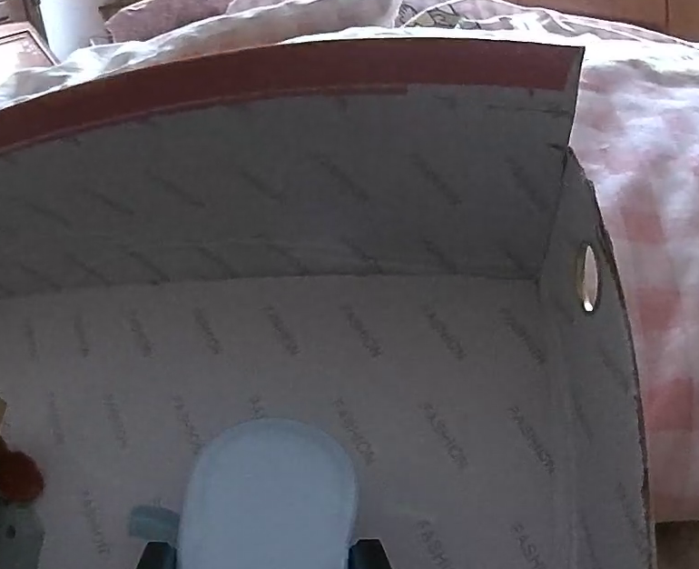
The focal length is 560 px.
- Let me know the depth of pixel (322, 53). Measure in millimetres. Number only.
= 128
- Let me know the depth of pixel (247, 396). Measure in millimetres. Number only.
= 172
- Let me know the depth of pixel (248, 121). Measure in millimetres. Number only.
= 146
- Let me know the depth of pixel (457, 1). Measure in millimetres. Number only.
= 865
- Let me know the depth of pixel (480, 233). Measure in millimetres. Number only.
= 174
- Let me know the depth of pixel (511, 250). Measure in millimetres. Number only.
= 178
